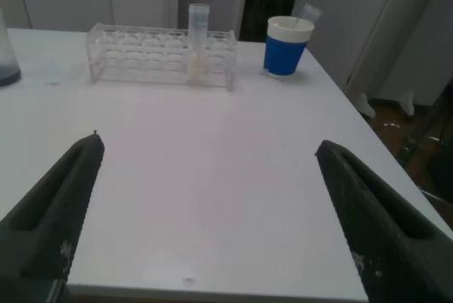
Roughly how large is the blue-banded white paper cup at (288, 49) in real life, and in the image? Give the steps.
True size: about 10.2 cm
Edges: (286, 75), (291, 16)
Size in pixels = sqrt((291 - 286)^2 + (75 - 16)^2) = 59 px
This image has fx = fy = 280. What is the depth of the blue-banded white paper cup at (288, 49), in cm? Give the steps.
Distance from the camera = focal length * true size / size in pixels = 280 * 10.2 / 59 = 48.4 cm
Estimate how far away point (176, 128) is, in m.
0.386
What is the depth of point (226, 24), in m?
1.177
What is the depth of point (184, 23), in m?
1.282
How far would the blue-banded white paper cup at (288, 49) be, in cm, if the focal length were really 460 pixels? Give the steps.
Distance from the camera = focal length * true size / size in pixels = 460 * 10.2 / 59 = 79.5 cm
